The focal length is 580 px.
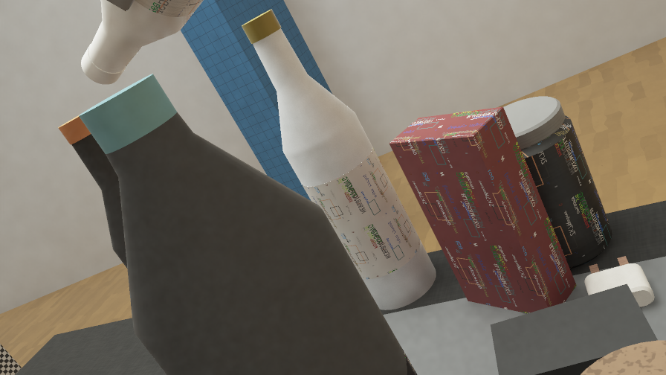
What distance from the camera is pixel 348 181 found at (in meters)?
0.52

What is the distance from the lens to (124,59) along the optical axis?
42.4cm

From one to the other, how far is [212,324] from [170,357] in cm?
2.5

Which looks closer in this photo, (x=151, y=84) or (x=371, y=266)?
(x=151, y=84)

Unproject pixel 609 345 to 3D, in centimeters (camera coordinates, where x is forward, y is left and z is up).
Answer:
(31.1, -14.9, -8.5)

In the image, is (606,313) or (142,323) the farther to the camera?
(606,313)

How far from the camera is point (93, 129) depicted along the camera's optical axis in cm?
20.1

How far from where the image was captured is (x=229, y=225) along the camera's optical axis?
20.0 centimetres

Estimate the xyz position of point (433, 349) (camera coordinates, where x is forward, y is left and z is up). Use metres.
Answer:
(0.490, -0.086, -0.138)

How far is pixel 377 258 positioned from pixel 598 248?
0.629 ft

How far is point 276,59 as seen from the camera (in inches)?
19.55

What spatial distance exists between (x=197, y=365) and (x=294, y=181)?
205.9 cm

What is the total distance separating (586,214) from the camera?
47.3 centimetres

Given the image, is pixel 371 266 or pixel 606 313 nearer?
pixel 606 313

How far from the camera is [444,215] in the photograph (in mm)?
472

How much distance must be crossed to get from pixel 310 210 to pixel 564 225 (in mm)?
317

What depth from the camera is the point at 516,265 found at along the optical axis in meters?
0.45
